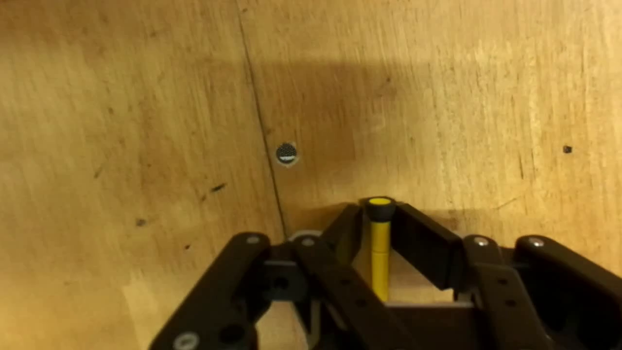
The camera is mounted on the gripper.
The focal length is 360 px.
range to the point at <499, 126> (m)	0.158
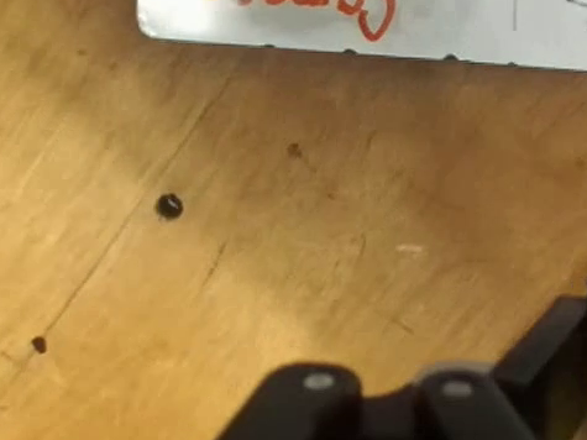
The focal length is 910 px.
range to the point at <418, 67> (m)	0.328
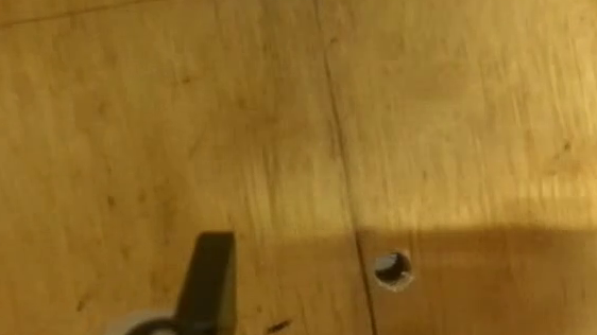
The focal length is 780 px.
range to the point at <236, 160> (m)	0.193
